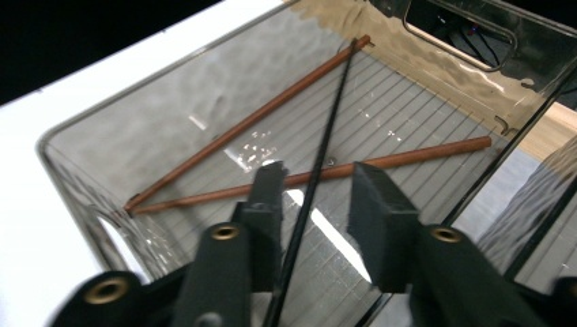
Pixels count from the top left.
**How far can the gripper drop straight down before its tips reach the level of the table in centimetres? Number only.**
8.2

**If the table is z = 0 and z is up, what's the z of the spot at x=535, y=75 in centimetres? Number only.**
4.4

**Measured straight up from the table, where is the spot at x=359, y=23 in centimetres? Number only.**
2.0

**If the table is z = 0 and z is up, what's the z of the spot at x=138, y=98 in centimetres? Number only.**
6.6

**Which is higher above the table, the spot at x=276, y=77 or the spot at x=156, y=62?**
spot at x=276, y=77

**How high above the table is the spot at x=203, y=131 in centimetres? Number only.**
1.6

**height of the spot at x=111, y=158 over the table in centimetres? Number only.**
4.1

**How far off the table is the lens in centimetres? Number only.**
18.3

